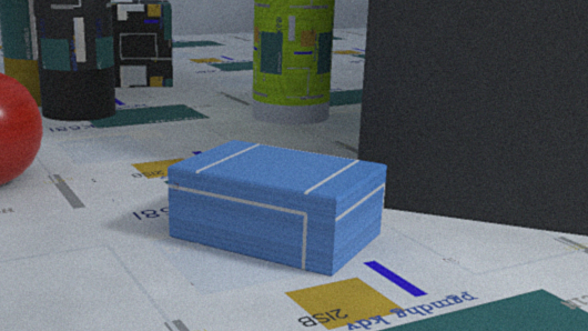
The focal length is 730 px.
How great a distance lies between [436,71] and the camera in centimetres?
37.3

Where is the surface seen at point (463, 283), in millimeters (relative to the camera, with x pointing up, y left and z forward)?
(-50, -71, 313)

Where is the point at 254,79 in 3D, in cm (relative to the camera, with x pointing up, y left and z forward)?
(6.9, 3.2, 59.3)

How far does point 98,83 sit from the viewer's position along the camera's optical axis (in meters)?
0.573

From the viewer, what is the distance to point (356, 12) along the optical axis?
1278 millimetres

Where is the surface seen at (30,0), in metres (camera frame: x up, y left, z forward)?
(0.134, 0.215, 0.593)

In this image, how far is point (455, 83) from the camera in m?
0.372

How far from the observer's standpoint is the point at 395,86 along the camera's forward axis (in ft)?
1.251

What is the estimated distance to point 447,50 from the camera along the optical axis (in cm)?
36.9

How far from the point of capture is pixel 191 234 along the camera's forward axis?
342 mm

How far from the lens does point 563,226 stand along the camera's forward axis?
37.4 cm

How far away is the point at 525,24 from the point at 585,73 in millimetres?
36

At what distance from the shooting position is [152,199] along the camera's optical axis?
401 mm
